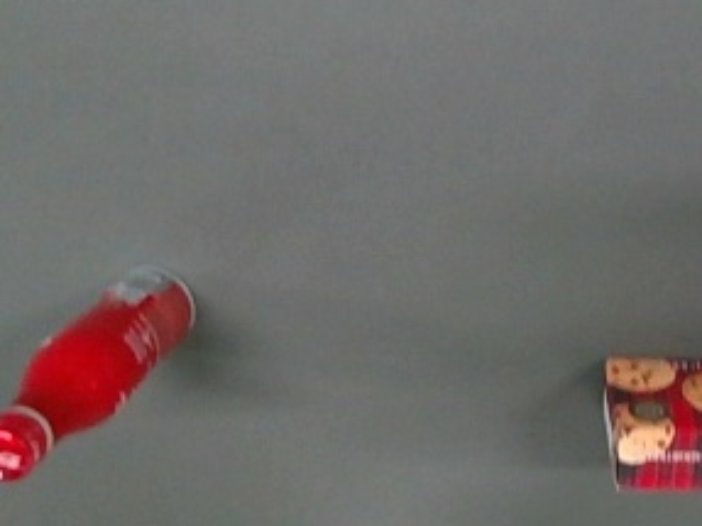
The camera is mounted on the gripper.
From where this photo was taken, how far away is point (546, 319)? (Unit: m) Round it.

Roughly 0.58 meters from the viewpoint.

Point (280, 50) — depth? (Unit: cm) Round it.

Around 55 centimeters.

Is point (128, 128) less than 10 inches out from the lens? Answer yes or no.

no

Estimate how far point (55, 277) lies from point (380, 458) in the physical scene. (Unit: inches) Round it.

The distance is about 9 inches.

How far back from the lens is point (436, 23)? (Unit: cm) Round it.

Point (436, 23) sits about 53 centimeters away.

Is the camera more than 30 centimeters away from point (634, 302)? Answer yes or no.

yes

